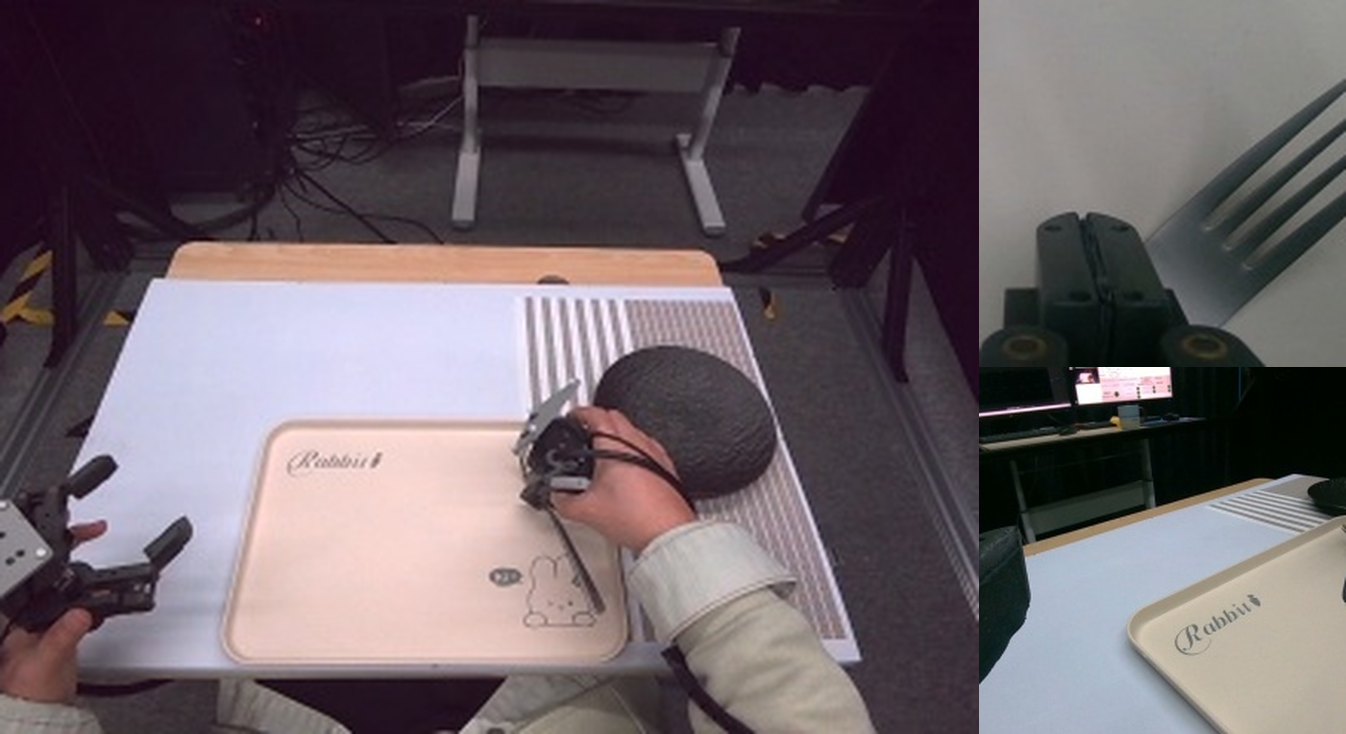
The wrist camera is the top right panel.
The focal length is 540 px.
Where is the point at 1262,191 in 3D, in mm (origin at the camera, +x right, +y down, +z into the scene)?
(21, 2, 129)

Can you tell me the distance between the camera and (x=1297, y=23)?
13.8 centimetres

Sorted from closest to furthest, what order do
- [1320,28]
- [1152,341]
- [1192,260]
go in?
[1152,341] → [1192,260] → [1320,28]

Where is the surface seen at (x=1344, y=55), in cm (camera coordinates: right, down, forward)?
(4.0, -2.9, 13.8)

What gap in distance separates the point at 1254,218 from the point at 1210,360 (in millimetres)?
61

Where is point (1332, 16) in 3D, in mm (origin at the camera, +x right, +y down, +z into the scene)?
(37, -38, 140)

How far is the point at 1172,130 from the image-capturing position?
0.418 ft

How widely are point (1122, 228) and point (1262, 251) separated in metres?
0.04

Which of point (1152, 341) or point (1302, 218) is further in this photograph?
point (1302, 218)

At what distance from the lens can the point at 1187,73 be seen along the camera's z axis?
0.428ft

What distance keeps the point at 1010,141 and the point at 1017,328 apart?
0.188 ft

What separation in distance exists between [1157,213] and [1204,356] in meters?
0.06

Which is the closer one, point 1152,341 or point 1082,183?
point 1152,341

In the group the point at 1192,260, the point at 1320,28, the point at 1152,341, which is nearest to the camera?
the point at 1152,341

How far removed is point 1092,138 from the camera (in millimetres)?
123

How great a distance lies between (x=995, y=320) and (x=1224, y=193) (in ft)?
0.19

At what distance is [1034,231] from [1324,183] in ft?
0.21

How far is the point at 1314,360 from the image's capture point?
0.408ft

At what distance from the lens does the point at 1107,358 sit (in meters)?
0.08

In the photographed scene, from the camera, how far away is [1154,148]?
4.95 inches

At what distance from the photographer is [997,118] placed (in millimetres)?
120

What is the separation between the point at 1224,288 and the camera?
114 mm

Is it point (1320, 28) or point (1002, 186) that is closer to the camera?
point (1002, 186)
